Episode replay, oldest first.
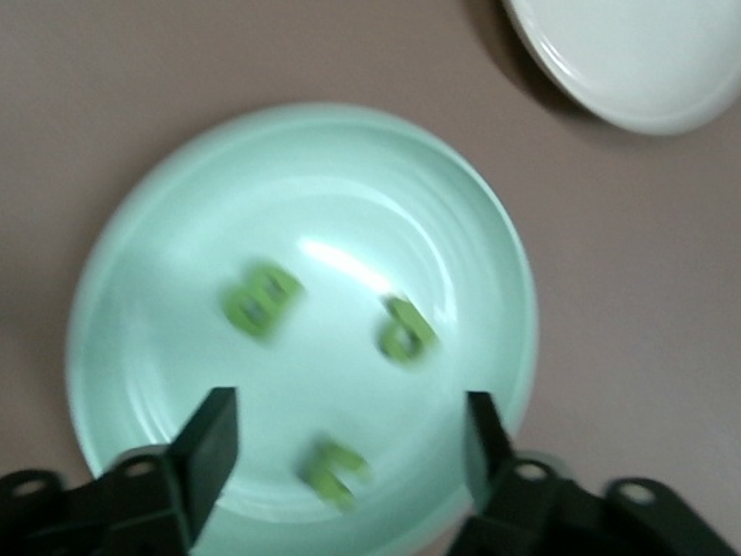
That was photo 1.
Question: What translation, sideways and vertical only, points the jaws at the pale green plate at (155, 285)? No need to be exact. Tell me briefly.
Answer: I'd say 80 millimetres left and 33 millimetres up.

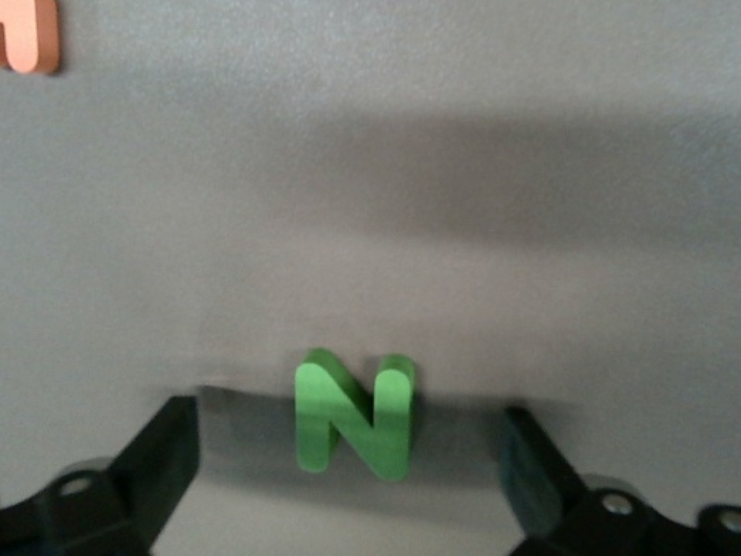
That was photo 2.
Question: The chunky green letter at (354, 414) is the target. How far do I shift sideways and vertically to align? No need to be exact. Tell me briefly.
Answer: 3 millimetres right and 15 millimetres up.

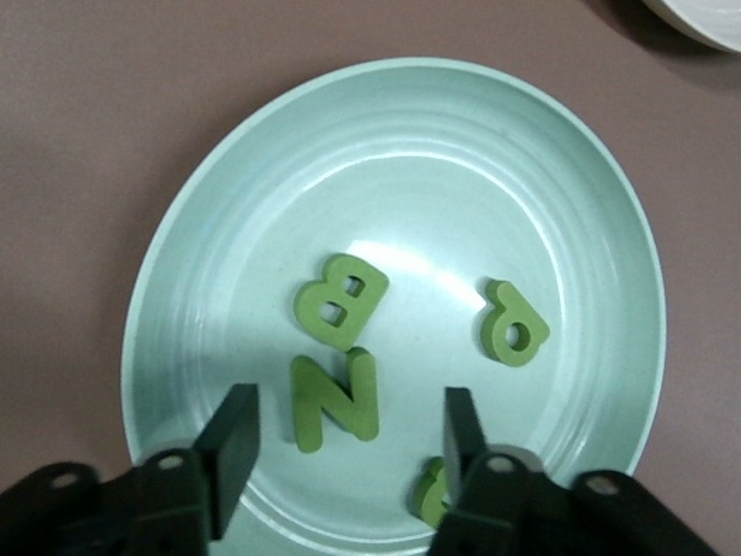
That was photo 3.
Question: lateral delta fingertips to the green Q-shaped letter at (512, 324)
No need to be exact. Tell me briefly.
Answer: 60 millimetres right or so.

